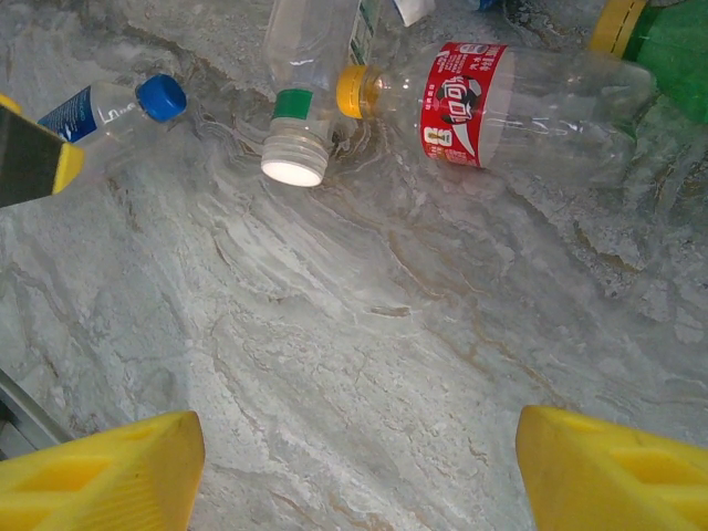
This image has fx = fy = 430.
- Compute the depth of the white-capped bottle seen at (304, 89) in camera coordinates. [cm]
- 25.9 cm
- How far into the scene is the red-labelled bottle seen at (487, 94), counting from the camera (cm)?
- 20.1 cm
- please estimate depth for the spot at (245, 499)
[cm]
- 27.0 cm
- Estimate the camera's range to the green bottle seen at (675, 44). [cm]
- 19.1 cm
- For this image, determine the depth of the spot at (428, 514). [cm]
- 23.0 cm
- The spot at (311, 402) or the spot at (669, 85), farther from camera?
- the spot at (311, 402)
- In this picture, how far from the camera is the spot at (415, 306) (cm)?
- 25.5 cm
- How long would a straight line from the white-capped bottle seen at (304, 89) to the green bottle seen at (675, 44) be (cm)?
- 18.6 cm
